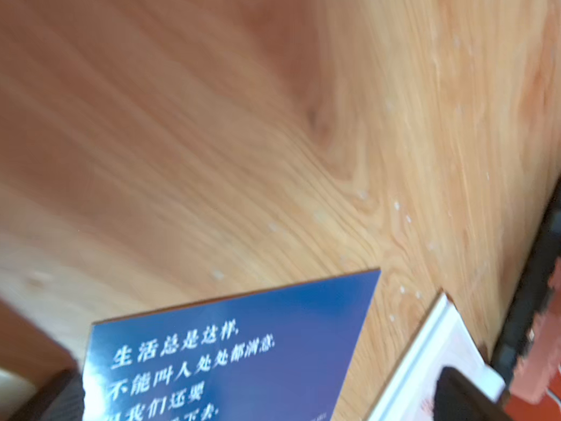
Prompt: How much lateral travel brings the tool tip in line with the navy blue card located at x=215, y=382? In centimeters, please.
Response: 1.4 centimeters left

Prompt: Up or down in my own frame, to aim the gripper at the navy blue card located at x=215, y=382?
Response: down

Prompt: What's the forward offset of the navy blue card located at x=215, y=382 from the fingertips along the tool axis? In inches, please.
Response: about 0.9 inches

